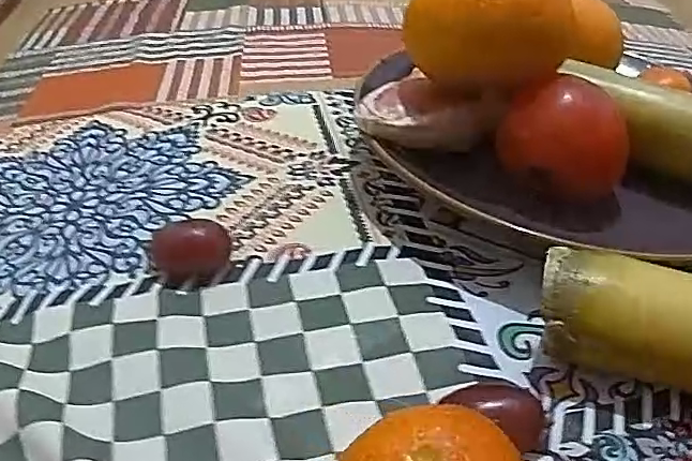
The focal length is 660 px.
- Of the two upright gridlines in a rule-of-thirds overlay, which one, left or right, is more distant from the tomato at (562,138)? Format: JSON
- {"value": "left"}
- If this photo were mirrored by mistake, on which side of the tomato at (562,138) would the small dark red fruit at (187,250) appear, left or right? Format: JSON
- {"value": "right"}
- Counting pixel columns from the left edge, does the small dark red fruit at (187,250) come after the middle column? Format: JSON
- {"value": "no"}
